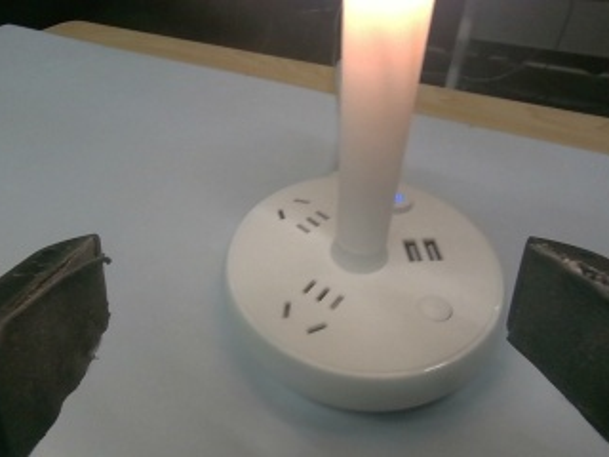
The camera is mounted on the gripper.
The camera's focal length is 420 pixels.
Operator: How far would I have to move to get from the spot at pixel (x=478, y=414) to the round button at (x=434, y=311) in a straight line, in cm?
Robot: 4.3cm
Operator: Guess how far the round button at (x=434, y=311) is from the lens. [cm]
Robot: 16.0cm
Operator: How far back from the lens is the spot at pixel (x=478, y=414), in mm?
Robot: 163mm
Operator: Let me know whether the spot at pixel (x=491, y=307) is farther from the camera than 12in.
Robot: no
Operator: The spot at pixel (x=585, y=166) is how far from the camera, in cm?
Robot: 28.4cm
